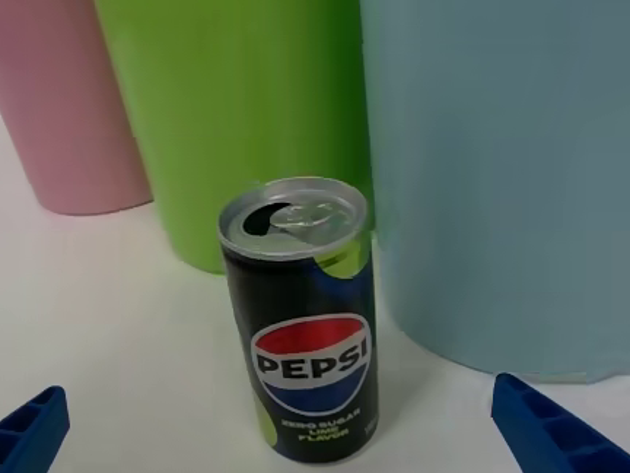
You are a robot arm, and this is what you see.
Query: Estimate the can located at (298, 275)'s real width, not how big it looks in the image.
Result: About 4.8 centimeters
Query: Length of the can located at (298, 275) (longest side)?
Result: About 11.3 centimeters
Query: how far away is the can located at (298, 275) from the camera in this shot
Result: About 18.1 centimeters
